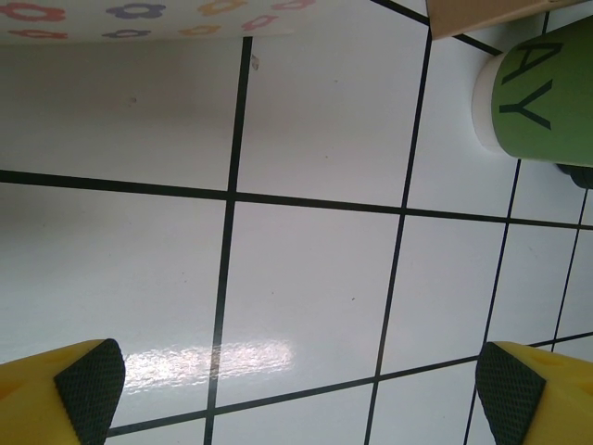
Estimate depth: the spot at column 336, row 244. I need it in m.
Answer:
0.186
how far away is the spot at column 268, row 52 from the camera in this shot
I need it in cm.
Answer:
15.3
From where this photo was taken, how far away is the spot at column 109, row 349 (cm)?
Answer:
9.0
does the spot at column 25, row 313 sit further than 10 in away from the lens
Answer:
no
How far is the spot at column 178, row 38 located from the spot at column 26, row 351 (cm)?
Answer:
12.5
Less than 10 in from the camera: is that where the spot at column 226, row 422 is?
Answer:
yes
